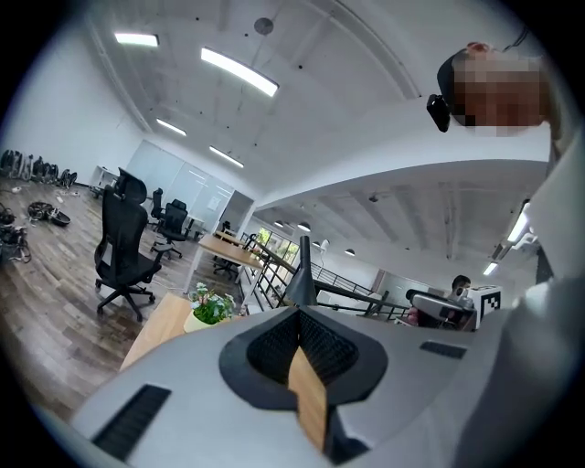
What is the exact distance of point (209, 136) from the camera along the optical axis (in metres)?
3.785

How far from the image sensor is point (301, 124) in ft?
8.314

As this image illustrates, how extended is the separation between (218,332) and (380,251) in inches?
259.14

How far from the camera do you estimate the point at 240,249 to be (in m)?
2.513

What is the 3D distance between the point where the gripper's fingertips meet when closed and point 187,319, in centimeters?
52.2

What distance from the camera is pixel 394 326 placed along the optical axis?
0.198 ft

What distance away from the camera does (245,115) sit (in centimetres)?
275.9

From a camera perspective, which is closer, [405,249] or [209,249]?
[209,249]

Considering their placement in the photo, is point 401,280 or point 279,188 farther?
point 401,280

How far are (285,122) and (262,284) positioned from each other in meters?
3.479

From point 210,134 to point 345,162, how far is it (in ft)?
15.888

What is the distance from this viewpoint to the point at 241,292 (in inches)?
97.29

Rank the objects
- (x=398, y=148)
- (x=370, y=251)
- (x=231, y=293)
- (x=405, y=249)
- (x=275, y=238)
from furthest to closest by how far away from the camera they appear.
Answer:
(x=275, y=238) → (x=370, y=251) → (x=405, y=249) → (x=231, y=293) → (x=398, y=148)

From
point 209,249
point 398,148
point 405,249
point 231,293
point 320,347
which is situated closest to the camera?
point 320,347

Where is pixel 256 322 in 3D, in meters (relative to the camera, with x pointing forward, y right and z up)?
(0.079, -0.024, -0.056)

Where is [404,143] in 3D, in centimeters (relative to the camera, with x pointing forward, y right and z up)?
(96.6, 105.8, 87.4)

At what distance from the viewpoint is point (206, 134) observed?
3.716 m

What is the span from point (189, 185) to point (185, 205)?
6.806 feet

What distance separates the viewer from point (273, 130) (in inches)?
117.67

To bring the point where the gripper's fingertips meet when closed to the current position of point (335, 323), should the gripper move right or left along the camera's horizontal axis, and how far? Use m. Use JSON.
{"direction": "right", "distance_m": 0.019}

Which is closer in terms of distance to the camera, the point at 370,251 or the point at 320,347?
the point at 320,347

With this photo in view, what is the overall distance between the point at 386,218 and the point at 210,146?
5727 mm

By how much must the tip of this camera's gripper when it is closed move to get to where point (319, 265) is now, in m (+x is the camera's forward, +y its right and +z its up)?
(7.342, 1.409, -1.626)

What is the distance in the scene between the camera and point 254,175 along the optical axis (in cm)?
494.9

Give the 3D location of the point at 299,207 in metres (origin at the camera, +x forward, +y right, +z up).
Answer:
(5.906, 0.243, 1.180)

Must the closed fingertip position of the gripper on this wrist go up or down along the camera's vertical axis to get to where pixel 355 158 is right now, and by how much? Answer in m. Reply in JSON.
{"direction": "up", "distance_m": 1.031}

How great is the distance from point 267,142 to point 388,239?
5541 mm
